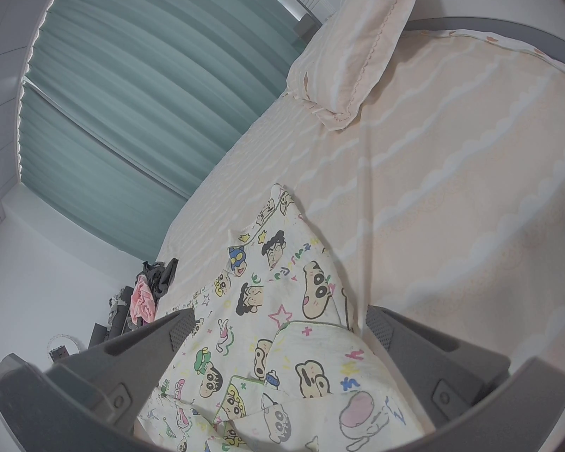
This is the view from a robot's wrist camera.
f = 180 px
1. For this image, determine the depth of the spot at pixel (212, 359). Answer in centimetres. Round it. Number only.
21
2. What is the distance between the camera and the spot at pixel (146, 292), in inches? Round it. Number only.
25
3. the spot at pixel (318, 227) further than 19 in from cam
No
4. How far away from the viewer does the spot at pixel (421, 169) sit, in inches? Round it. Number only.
6
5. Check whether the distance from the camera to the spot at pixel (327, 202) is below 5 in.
No
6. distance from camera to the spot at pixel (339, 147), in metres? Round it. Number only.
0.26
